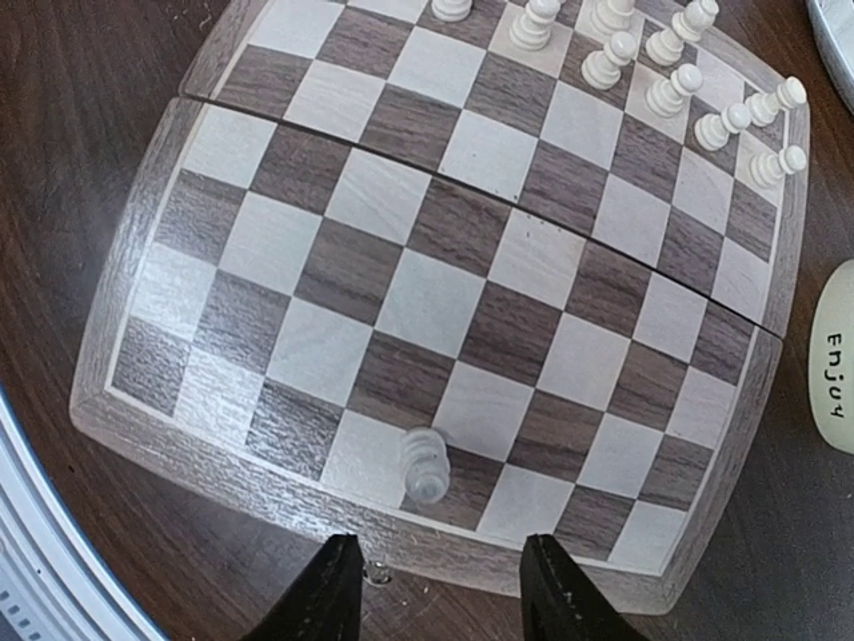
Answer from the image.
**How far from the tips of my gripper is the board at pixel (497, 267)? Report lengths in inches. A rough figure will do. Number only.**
4

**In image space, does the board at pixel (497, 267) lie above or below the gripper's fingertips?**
above

